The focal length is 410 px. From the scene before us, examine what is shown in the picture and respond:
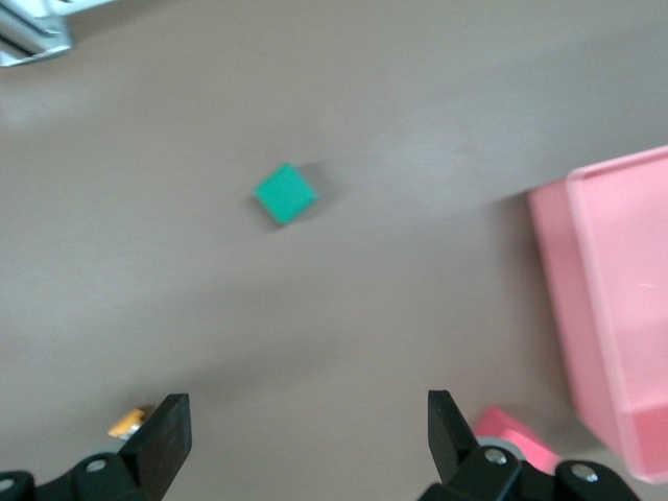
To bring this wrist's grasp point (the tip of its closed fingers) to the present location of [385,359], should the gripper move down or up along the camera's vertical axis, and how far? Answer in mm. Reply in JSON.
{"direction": "down", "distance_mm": 71}

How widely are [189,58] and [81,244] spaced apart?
10.07 inches

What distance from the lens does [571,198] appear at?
392 millimetres

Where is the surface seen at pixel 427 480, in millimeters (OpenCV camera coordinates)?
(114, 287, 503)

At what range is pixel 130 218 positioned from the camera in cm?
48.1

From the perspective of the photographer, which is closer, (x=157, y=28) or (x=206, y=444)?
(x=157, y=28)

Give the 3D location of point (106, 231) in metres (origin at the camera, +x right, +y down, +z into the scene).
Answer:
(-0.275, -0.025, 0.482)

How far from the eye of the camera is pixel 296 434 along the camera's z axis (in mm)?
499

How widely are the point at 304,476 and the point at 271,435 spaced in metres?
0.066

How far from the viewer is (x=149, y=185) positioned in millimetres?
478

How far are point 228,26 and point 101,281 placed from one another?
33.8 cm

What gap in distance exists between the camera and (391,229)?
48.2cm

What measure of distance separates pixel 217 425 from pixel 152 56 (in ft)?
1.475

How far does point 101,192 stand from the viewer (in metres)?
0.479

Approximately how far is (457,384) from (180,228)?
38.7 centimetres

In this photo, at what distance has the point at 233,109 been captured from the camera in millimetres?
473

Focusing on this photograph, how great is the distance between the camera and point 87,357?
49.1 centimetres

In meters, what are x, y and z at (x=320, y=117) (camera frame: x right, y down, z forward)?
(-0.018, -0.158, 0.474)

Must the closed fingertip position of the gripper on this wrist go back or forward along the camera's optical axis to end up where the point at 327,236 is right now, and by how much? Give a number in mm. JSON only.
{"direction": "forward", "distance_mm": 319}

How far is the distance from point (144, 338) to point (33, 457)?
0.208 meters

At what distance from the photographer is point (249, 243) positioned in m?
0.483

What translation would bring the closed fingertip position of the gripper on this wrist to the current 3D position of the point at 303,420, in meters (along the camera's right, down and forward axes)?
(-0.030, 0.148, 0.334)

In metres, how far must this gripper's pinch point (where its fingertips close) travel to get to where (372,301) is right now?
0.329
